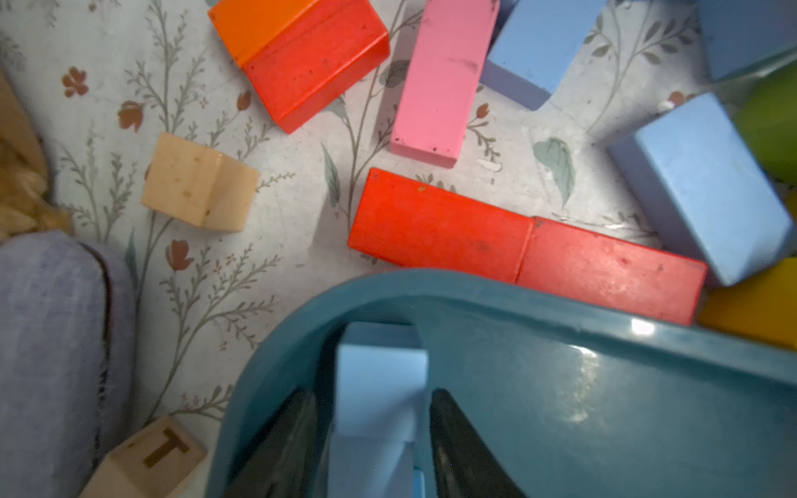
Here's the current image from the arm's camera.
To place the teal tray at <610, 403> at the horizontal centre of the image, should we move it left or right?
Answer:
left
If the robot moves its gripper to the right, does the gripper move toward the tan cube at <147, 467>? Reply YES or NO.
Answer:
NO
